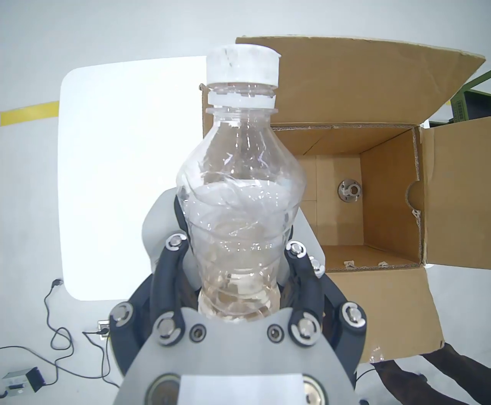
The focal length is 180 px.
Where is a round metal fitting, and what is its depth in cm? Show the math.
Pixel: (350, 189)
Edge pixels: (338, 190), (361, 190)
Size in pixels = 361 - 338 = 23 px
Physical size ≈ 5.8 cm
Depth = focal length · physical size / size in pixels = 180 · 5.8 / 23 = 45.4 cm
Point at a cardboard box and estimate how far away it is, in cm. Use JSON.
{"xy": [353, 103], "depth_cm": 24.7}
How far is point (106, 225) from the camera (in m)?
0.432
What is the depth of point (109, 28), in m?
1.046
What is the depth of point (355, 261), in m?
0.337
